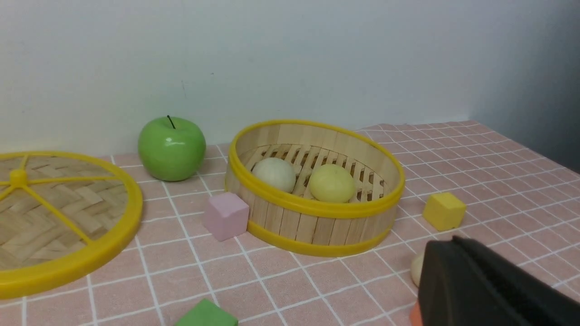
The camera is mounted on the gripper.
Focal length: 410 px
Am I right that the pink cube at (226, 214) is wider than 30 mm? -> Yes
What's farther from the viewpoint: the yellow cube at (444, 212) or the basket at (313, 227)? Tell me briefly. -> the yellow cube
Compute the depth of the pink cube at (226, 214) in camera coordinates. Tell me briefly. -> 417 mm or so.
